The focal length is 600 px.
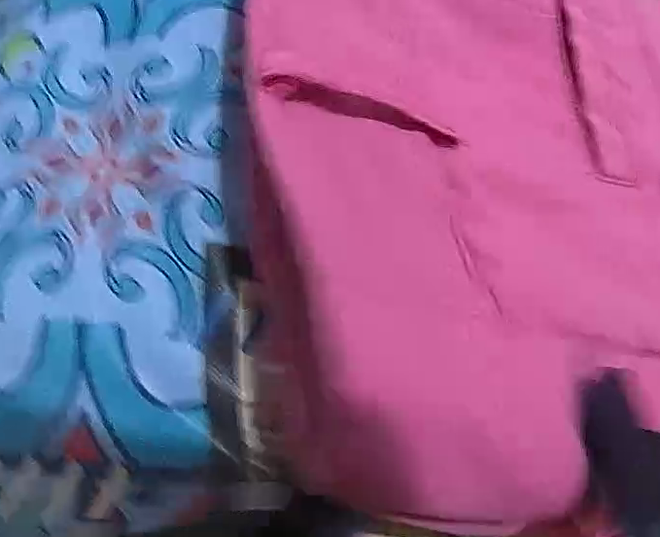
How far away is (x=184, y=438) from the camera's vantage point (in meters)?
0.113

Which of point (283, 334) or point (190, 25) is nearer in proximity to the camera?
point (283, 334)

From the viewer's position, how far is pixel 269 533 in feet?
0.276

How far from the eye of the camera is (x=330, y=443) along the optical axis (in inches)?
4.13

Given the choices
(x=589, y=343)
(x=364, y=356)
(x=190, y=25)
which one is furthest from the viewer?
(x=190, y=25)

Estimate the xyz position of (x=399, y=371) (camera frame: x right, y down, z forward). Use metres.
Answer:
(0.012, 0.019, 0.107)

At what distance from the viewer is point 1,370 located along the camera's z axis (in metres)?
0.113

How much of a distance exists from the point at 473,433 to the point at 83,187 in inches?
3.96

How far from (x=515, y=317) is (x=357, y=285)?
0.038 meters

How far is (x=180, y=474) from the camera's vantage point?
0.110m

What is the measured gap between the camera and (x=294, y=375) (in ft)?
0.377

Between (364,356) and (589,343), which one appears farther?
(589,343)

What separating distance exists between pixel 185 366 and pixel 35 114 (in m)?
0.077

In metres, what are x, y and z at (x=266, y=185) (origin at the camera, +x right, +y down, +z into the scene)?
(-0.013, -0.017, 0.121)

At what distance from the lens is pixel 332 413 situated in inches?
4.12

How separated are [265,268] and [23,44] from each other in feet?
0.336

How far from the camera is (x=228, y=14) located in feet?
0.509

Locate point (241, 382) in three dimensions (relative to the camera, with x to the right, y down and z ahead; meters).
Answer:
(-0.019, 0.023, 0.120)

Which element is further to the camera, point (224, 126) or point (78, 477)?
point (224, 126)

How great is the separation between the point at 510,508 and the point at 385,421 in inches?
1.20

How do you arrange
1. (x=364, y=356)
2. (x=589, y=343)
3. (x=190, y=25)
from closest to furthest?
(x=364, y=356) → (x=589, y=343) → (x=190, y=25)

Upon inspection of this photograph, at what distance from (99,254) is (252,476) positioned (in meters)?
0.056

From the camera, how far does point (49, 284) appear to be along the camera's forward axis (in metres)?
0.120
